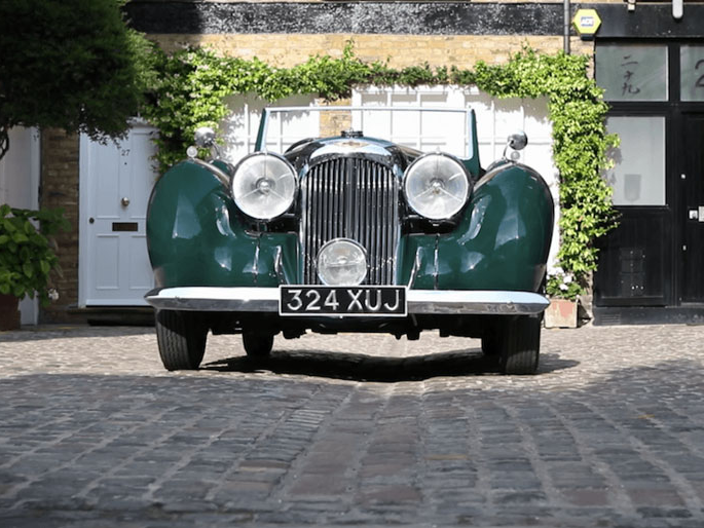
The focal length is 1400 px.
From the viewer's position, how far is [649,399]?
253 inches

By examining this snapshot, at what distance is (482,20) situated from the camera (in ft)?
53.1

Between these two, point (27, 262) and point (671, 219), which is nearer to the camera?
point (27, 262)

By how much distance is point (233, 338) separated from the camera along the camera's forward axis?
39.9 ft

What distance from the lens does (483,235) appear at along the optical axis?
7.36 metres

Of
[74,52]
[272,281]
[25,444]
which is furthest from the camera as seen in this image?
[74,52]

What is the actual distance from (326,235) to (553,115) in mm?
9069

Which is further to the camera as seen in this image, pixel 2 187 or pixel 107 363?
pixel 2 187

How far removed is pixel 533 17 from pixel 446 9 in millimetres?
1009

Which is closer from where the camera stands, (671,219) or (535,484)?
(535,484)

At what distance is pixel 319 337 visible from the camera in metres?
13.0

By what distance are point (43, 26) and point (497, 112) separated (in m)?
5.43

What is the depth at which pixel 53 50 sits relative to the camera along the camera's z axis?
43.3 feet

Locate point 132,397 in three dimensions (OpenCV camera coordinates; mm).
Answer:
(-994, 601, 6347)

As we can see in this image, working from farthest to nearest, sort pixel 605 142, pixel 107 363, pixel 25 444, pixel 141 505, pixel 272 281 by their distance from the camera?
pixel 605 142, pixel 107 363, pixel 272 281, pixel 25 444, pixel 141 505

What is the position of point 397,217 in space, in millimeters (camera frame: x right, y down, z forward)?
(236, -244, 7344)

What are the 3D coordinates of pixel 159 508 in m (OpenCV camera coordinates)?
(-0.50, 0.64, 3.67)

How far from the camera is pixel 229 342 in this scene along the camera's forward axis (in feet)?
37.7

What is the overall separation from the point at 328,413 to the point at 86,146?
10.8m

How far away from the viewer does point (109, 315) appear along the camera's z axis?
621 inches

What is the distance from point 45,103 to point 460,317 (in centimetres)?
700

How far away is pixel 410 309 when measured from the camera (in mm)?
7051

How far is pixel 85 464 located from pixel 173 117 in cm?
1200
